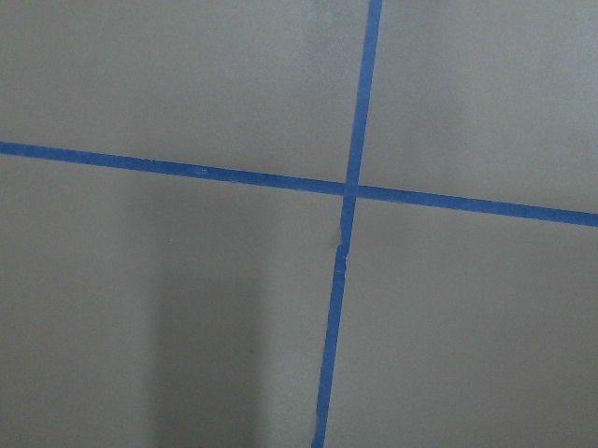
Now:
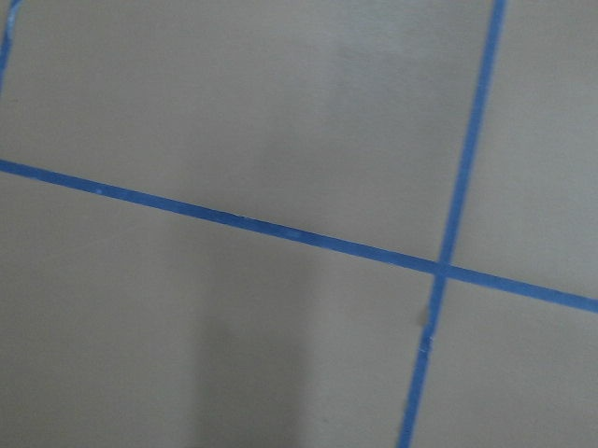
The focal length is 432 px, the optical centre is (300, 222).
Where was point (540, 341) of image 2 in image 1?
[373, 208]
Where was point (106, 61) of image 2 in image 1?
out of view
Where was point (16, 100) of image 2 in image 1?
out of view
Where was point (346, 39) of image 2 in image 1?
out of view
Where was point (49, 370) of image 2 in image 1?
out of view
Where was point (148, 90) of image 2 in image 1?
out of view
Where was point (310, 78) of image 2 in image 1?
out of view
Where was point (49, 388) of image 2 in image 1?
out of view
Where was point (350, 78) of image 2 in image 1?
out of view
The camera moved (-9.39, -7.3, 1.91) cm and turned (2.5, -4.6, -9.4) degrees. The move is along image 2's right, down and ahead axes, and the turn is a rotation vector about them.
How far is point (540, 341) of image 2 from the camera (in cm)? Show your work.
In image 1: (373, 208)
Lens distortion: small
Corrected for the turn = (373, 208) rotated by (-2.5, 4.6, 9.4) degrees = (409, 242)
Parallax in x = 409 - 540 = -131 px
Pixels from centre = 409 - 300 = 109 px
Depth = (focal length * move right - pixels from centre * move ahead) / parallax = (432 * (-9.39) - 109 * 1.91) / (-131) = (-4056.48 - 208.19) / (-131) = -4264.67 / (-131) = 32.6 cm
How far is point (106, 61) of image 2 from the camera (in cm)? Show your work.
In image 1: out of view, so can't triangulate
Estimated depth ≈ 36.6 cm
